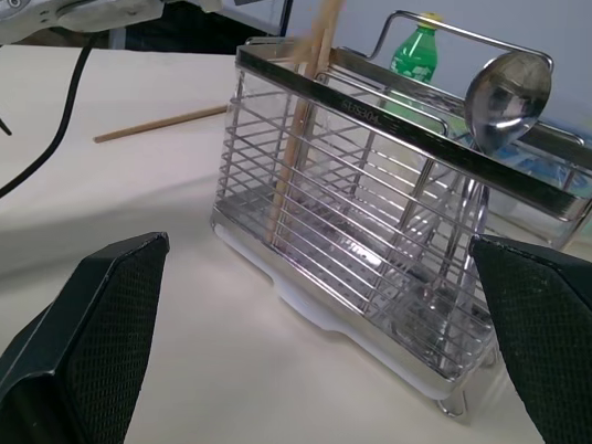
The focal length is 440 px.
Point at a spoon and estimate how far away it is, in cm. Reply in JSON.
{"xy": [506, 90], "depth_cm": 22.8}
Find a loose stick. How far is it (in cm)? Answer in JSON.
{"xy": [166, 124], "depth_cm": 51.1}
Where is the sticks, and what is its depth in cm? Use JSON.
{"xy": [319, 46], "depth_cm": 28.7}
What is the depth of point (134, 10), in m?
0.24
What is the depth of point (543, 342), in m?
0.07
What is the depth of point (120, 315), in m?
0.07
